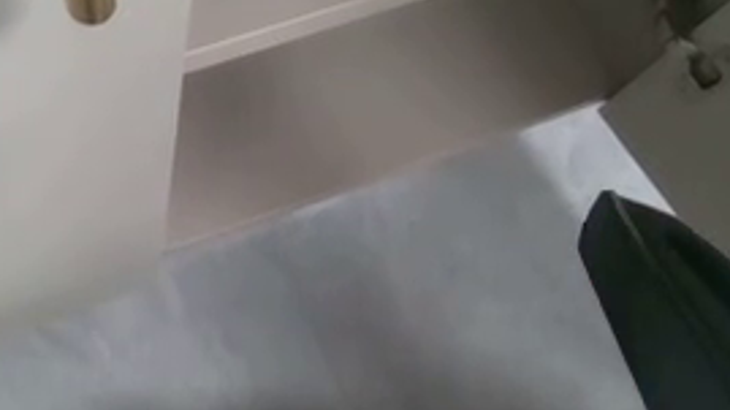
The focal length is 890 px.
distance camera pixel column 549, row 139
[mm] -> Maybe 839mm.
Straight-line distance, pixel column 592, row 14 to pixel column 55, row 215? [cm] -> Looks like 45.0cm.
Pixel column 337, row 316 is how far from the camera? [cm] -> Somewhere near 73.9cm.
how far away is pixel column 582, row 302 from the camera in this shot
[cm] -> It's about 80.3cm away.
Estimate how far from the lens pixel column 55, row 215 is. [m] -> Somewhere near 0.403m.
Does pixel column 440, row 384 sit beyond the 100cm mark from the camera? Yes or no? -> no
